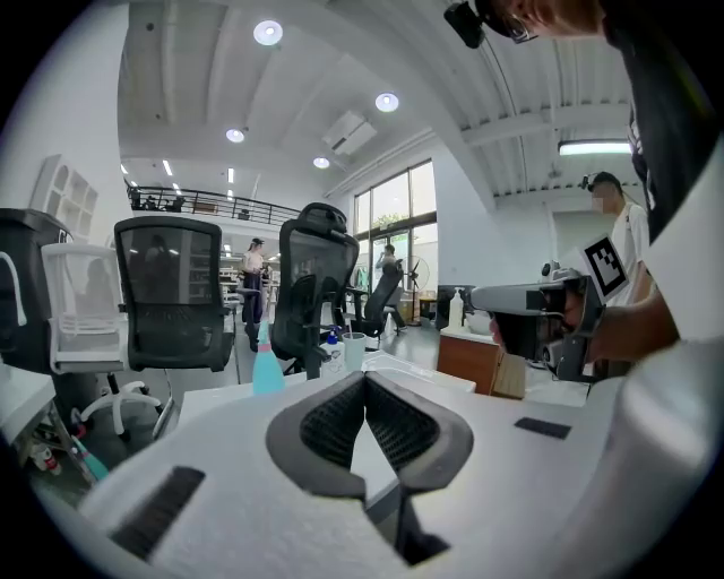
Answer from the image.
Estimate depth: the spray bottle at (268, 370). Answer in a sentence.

Seen from the camera, the spray bottle at (268, 370) lies at a depth of 34.8 cm.

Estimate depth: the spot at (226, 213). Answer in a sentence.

Seen from the camera, the spot at (226, 213) lies at a depth of 411.2 cm.

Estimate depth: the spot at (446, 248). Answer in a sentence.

Seen from the camera, the spot at (446, 248) lies at a depth of 352.3 cm.

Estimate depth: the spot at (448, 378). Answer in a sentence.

Seen from the camera, the spot at (448, 378) lies at a depth of 48.7 cm.

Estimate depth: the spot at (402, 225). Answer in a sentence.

Seen from the camera, the spot at (402, 225) lies at a depth of 455.7 cm.

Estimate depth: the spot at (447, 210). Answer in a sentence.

Seen from the camera, the spot at (447, 210) lies at a depth of 342.7 cm.

